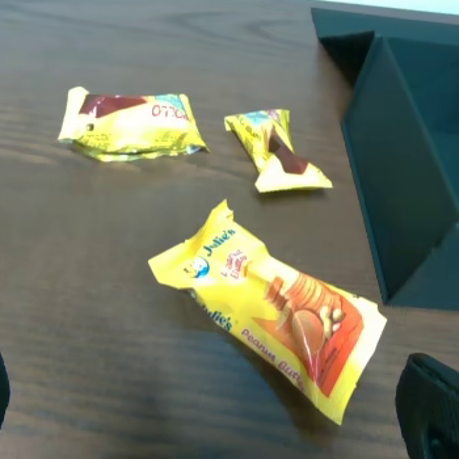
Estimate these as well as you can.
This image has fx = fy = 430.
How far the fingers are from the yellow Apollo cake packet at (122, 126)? about 23.4 cm
